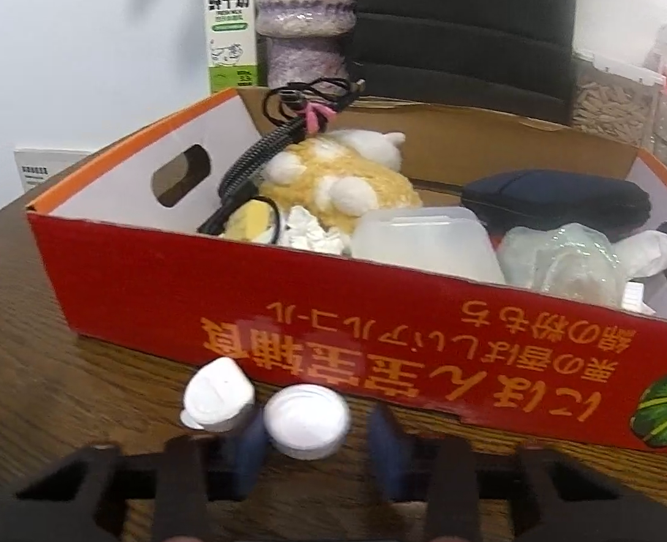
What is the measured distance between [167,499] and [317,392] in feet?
0.327

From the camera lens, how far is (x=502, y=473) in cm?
8.2

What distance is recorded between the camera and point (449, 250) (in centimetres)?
19.1

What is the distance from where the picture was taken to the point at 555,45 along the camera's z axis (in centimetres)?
41.5

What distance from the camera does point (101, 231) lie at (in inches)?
6.06

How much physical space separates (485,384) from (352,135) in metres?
0.203

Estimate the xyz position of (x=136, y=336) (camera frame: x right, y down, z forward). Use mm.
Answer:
(-87, 28, 188)

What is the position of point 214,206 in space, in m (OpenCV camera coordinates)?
(-0.078, -0.043, 0.290)

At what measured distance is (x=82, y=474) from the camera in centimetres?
7.3

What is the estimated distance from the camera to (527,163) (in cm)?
31.8

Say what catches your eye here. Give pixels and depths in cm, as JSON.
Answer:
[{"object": "yellow plush toy", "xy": [335, 177], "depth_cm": 24.6}, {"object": "red cardboard box", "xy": [440, 350], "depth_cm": 14.6}]

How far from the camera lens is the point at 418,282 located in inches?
5.21

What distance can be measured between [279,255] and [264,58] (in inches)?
21.71

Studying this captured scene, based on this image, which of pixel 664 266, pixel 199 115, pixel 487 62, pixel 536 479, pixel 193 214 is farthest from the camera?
pixel 487 62

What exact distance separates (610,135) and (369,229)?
41.7cm

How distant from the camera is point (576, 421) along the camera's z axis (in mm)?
150

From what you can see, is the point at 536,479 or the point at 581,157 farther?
the point at 581,157

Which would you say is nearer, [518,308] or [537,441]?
[518,308]
